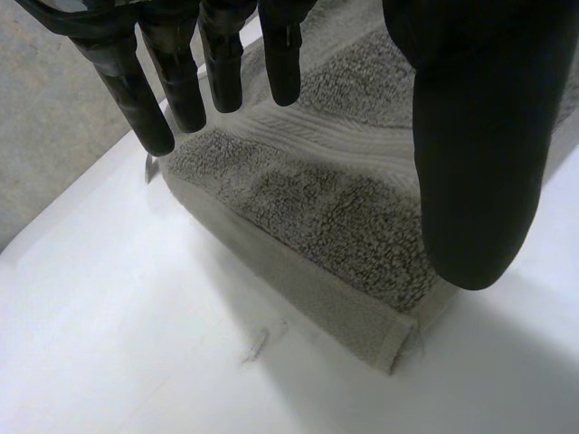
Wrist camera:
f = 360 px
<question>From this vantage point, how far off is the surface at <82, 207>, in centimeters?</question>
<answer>About 44.9 centimeters</answer>
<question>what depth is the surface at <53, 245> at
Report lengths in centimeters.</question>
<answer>About 41.4 centimeters</answer>
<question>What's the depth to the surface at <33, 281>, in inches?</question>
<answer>About 14.7 inches</answer>
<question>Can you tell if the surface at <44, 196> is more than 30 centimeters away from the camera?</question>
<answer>Yes</answer>
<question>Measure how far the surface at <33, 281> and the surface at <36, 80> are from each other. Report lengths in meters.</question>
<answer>About 0.338 meters</answer>
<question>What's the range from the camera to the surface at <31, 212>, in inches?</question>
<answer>About 23.0 inches</answer>
